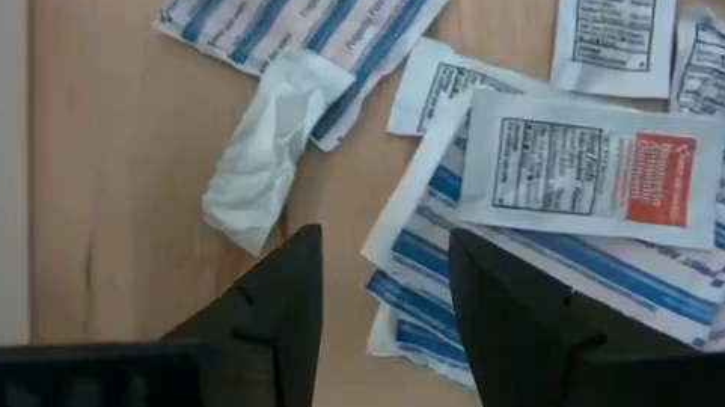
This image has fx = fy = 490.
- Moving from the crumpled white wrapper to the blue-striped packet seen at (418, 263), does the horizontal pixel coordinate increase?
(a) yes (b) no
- a
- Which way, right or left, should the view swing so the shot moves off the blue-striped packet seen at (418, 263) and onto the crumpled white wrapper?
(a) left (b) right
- a
